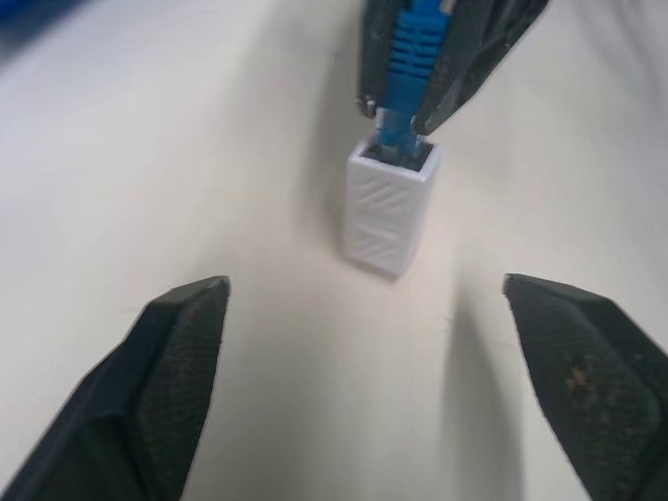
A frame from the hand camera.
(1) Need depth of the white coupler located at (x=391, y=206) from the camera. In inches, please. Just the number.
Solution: 4.1
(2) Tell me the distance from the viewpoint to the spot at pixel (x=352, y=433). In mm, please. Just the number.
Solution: 105
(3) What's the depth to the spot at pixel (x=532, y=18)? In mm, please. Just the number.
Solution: 87
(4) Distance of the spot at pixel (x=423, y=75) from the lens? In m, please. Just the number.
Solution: 0.082
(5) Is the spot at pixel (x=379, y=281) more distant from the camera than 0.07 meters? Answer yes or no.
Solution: yes
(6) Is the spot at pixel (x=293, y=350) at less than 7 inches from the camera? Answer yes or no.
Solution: yes
